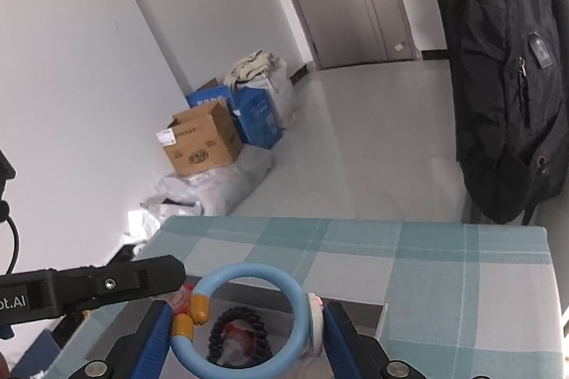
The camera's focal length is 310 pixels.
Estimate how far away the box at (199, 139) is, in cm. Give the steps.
True size ≈ 28.7 cm
Opposite edges: (166, 153), (234, 126)
Size in pixels = sqrt((234 - 166)^2 + (153 - 126)^2) = 73 px
Depth = focal length * true size / size in pixels = 310 * 28.7 / 73 = 121.9 cm
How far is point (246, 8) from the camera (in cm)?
163.8
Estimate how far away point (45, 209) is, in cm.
89.2
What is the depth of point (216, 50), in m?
1.487
